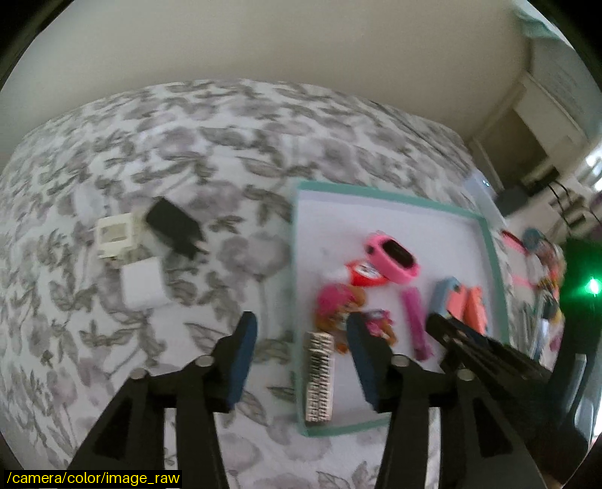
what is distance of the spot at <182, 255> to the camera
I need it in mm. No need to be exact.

203 millimetres

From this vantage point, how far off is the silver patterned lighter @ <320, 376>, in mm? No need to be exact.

172 millimetres

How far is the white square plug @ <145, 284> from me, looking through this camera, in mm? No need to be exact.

164 millimetres

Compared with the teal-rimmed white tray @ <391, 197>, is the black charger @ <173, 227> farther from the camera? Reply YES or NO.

NO

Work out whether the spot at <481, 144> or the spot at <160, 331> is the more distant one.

the spot at <481, 144>

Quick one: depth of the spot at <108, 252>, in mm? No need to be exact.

168 millimetres

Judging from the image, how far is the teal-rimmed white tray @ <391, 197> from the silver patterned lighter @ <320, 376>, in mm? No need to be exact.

201 millimetres

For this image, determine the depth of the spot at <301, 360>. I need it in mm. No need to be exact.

178 millimetres

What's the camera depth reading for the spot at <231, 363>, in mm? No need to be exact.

78 millimetres

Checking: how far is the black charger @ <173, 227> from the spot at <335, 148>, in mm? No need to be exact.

217 millimetres

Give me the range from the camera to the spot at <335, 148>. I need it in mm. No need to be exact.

274 millimetres

